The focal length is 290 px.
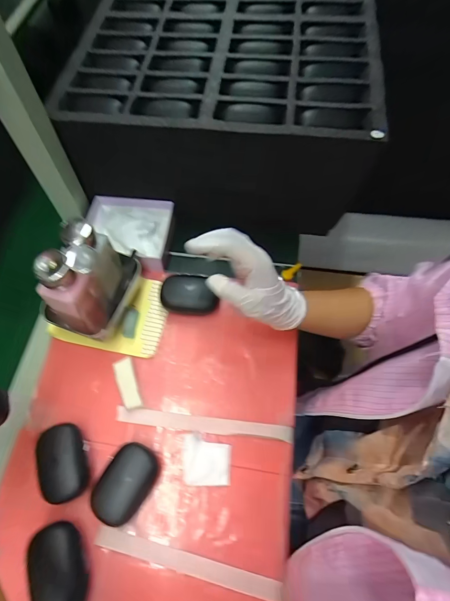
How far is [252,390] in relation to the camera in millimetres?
371

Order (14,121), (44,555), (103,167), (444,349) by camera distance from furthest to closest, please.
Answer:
(103,167), (14,121), (44,555), (444,349)

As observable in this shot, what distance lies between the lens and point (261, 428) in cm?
34.4

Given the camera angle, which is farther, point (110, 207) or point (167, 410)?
point (110, 207)

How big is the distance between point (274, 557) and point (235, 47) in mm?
661

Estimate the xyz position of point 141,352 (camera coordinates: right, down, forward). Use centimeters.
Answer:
(-12.0, 7.7, 37.9)

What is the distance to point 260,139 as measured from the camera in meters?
0.39

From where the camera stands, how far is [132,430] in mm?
327

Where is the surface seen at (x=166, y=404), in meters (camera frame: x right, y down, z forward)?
(-0.079, 0.140, 0.347)

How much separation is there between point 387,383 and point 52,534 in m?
0.37

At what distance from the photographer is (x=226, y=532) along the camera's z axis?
11.04 inches

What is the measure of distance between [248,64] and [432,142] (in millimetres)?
464

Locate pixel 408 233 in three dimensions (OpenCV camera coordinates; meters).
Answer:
(0.541, -0.178, 1.006)

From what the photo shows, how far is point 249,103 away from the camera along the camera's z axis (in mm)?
415

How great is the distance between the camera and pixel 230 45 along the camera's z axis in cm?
48.1

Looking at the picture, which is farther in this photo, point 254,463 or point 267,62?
point 267,62

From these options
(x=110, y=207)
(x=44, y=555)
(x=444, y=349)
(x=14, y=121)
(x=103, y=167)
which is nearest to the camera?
(x=444, y=349)

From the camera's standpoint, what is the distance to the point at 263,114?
409 mm

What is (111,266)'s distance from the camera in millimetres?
371

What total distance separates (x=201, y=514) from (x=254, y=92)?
52.2 centimetres

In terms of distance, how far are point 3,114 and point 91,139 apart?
10.1 centimetres

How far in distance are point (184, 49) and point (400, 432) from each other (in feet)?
1.79

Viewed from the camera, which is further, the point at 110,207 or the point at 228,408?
the point at 110,207
